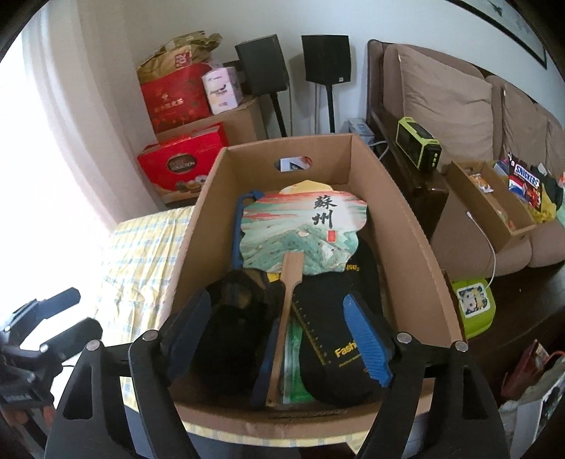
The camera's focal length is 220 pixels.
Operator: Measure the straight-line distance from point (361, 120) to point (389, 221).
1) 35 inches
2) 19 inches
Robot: 1) 35 inches
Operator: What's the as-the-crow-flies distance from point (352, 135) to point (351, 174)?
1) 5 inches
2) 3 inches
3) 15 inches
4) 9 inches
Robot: 2) 3 inches
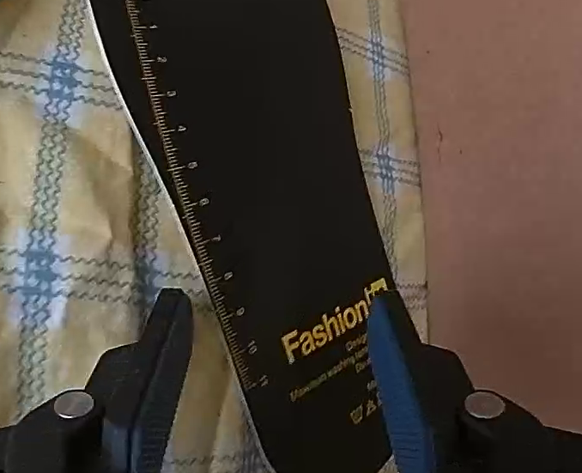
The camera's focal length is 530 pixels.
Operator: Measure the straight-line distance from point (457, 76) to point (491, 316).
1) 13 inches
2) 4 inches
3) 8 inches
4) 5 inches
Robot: 2) 4 inches
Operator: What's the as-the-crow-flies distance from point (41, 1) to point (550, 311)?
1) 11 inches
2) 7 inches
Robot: 2) 7 inches
